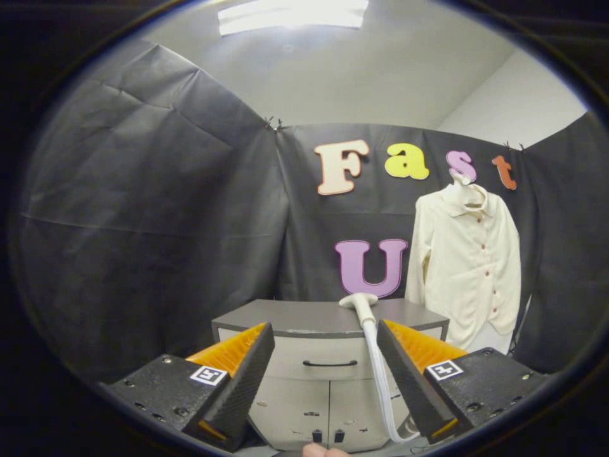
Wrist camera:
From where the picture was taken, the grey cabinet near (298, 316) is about 469 mm away.
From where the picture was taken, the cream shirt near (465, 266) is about 458 mm away.
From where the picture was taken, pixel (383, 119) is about 2112 mm away.
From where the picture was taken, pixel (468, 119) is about 1488 mm away.
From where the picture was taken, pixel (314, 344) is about 347 mm away.
